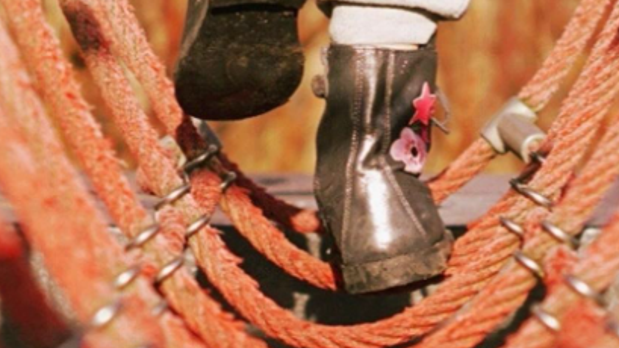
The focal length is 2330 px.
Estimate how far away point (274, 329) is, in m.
1.333
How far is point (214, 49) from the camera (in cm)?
129.7
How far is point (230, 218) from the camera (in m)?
1.397
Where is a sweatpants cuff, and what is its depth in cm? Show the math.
Location: (379, 26)
Edge pixels: (329, 24), (436, 29)
Apparent size = √((436 − 329)² + (29 − 24)²) = 107 px
Actual size ≈ 6.3 cm
Depth = focal length × actual size ÷ apparent size = 2330 × 6.3 ÷ 107 = 137.2 cm
